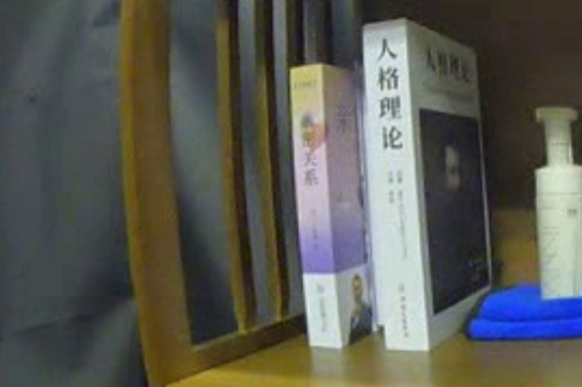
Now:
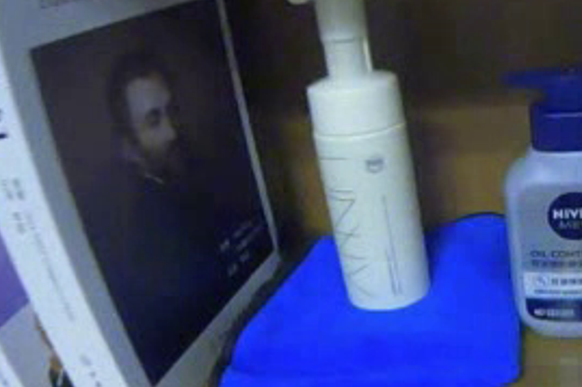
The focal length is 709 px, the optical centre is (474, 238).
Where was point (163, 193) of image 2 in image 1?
[452, 216]
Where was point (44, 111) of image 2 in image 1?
[418, 143]
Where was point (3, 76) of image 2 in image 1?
[408, 116]
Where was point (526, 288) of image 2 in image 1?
out of view
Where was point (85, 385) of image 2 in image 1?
[390, 311]
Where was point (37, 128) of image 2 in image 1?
[415, 150]
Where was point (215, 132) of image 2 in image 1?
[473, 193]
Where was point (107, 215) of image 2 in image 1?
[432, 208]
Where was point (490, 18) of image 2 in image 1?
out of view
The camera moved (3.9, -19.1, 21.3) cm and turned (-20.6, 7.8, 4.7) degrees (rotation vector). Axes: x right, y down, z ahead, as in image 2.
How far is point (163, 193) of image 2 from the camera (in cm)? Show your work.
Match in image 1: (452, 216)
Lens distortion: too large to triangulate
Depth by eye ≈ 29.6 cm
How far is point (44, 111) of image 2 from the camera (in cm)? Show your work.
Match in image 1: (418, 143)
Lens distortion: too large to triangulate
Depth by eye ≈ 22.1 cm
